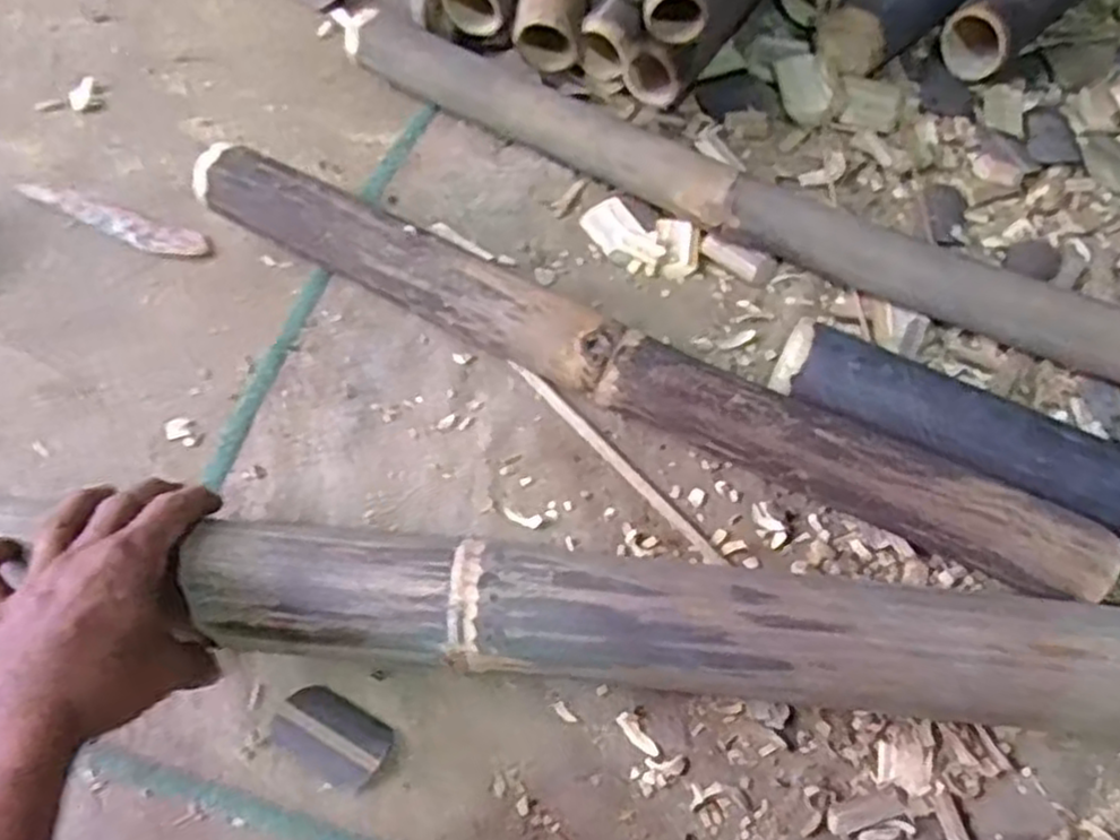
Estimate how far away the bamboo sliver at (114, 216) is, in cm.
63.7
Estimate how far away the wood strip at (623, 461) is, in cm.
57.4
